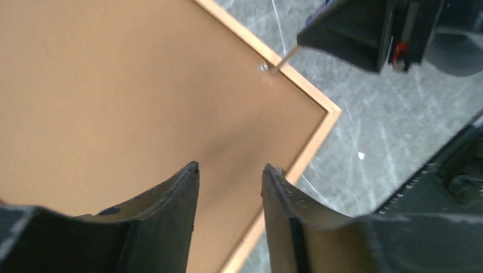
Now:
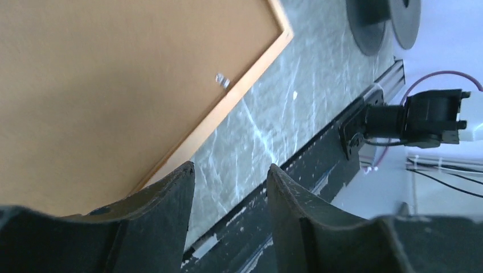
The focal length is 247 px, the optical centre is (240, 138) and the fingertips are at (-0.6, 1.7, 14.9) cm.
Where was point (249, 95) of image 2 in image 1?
[308, 171]
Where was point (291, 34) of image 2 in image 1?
[338, 110]
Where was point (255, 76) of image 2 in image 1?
[310, 155]
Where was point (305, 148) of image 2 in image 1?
[386, 203]
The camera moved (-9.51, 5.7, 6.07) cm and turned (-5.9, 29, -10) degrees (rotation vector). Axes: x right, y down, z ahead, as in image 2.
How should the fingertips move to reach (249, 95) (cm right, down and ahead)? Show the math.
In image 1: (308, 171)
Lens distortion: small
With the camera's turn undone = (308, 171) rotated by (5.9, -29, 10) degrees = (176, 145)
Disparity in x = 176 - 249 = -73 px
Pixels from centre = 176 - 240 = -64 px
Depth = (focal length * move right - pixels from centre * move ahead) / disparity = (247 * (-9.51) - (-64) * 6.07) / (-73) = (-2348.97 - (-388.48)) / (-73) = -1960.49 / (-73) = 26.9 cm
Right of the camera = (x - centre x) * depth / focal length = (249 - 240) * 26.9 / 247 = 1.0 cm
Down from the camera = (y - centre y) * depth / focal length = (95 - 138) * 26.9 / 247 = -4.7 cm
Offset = (right, down, depth) - fingertips = (1.0, -4.7, 26.9) - (-0.6, 1.7, 14.9) = (1.6, -6.4, 12.0) cm
Is that point where the fingertips would close? no
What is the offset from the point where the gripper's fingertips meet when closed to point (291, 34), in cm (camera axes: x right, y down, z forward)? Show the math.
In image 1: (338, 110)
Lens distortion: small
With the camera's turn undone = (338, 110) rotated by (5.9, -29, 10) degrees = (214, 92)
Disparity in x = 214 - 291 = -77 px
Pixels from centre = 214 - 240 = -26 px
Depth = (focal length * move right - pixels from centre * move ahead) / disparity = (247 * (-9.51) - (-26) * 6.07) / (-77) = (-2348.97 - (-157.82)) / (-77) = -2191.15 / (-77) = 28.5 cm
Right of the camera = (x - centre x) * depth / focal length = (291 - 240) * 28.5 / 247 = 5.9 cm
Down from the camera = (y - centre y) * depth / focal length = (34 - 138) * 28.5 / 247 = -12.0 cm
Offset = (right, down, depth) - fingertips = (5.9, -12.0, 28.5) - (-0.6, 1.7, 14.9) = (6.5, -13.7, 13.6) cm
Is that point where the fingertips would close? no
